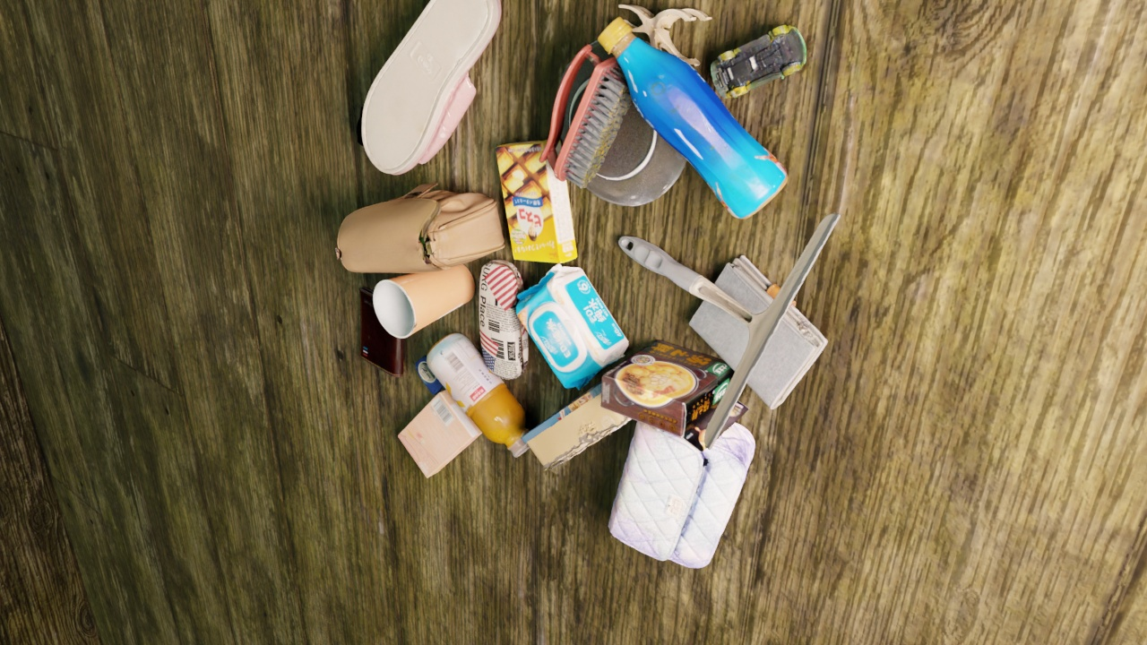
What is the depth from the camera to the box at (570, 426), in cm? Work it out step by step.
Edges: (543, 466), (619, 413)
Physical size parallel to the image plane ≈ 11.3 cm
Apparent size = √((619 - 543)² + (466 - 413)²) = 93 px
Focal length ≈ 820 px
Depth = focal length · physical size / apparent size = 820 · 11.3 / 93 = 99.6 cm
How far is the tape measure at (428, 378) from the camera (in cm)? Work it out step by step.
Edges: (418, 360), (438, 393)
Physical size parallel to the image plane ≈ 5.7 cm
Apparent size = √((438 - 418)² + (393 - 360)²) = 39 px
Depth = focal length · physical size / apparent size = 820 · 5.7 / 39 = 119.8 cm
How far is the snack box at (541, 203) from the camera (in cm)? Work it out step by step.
Edges: (527, 141), (547, 263)
Physical size parallel to the image plane ≈ 14.5 cm
Apparent size = √((547 - 527)² + (263 - 141)²) = 124 px
Depth = focal length · physical size / apparent size = 820 · 14.5 / 124 = 95.9 cm
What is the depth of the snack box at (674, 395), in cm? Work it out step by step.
Edges: (605, 372), (711, 418)
Physical size parallel to the image plane ≈ 12.4 cm
Apparent size = √((711 - 605)² + (418 - 372)²) = 116 px
Depth = focal length · physical size / apparent size = 820 · 12.4 / 116 = 87.7 cm
